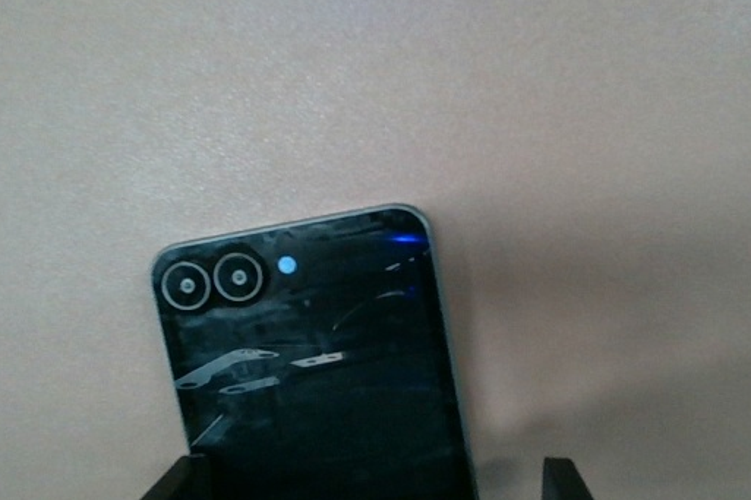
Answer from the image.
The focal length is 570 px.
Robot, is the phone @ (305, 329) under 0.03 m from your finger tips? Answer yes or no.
no
